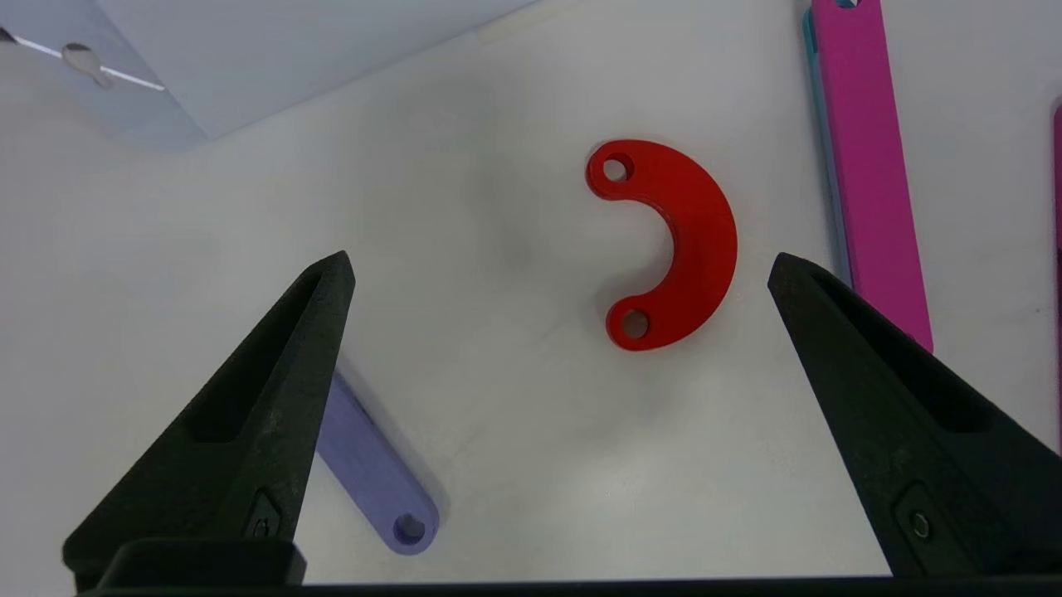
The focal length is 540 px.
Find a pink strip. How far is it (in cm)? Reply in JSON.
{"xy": [850, 27], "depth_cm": 17.1}
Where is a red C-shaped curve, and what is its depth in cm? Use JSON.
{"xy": [669, 183], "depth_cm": 17.2}
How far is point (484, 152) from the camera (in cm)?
18.1
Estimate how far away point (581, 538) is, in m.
0.173
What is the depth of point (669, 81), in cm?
18.2
